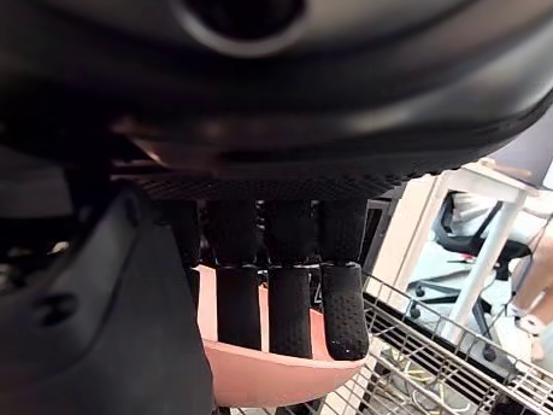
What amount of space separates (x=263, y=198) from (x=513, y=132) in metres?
0.05

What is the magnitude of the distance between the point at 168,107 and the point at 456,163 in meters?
0.06

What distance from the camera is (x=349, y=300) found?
142mm

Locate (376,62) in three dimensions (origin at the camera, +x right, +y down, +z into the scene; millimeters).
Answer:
(15, -22, 54)

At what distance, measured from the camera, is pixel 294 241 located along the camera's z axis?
5.57 inches

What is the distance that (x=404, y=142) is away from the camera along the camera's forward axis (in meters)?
0.07

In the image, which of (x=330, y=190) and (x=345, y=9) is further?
(x=330, y=190)

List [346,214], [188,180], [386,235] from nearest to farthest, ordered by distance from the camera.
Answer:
[188,180], [346,214], [386,235]

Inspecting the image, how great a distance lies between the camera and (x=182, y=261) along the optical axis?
11.4 centimetres

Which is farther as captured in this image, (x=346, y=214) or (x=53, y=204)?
(x=346, y=214)

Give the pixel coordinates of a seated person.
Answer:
[536, 247]

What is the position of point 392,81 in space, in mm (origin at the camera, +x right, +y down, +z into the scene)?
(18, -20, 56)

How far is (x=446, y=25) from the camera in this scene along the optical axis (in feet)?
0.16

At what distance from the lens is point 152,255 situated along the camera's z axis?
0.06 meters

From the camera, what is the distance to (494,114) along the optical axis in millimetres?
62

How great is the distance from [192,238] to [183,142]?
59 millimetres

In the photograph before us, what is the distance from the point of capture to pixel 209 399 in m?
0.08
